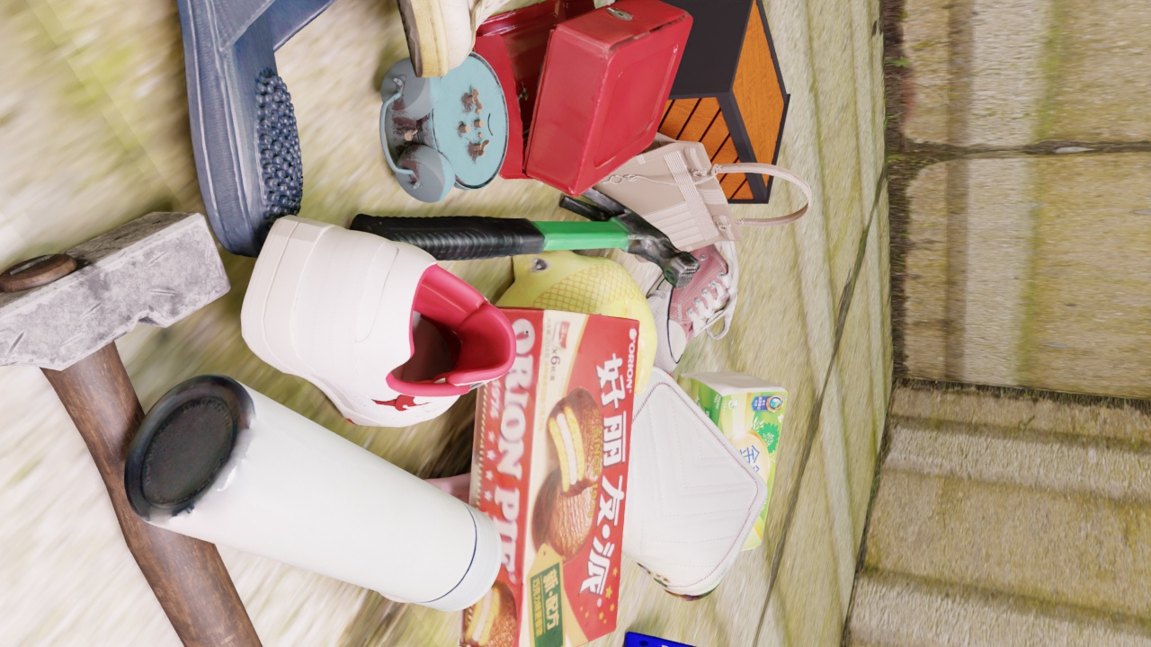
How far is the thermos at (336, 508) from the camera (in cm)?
42.7
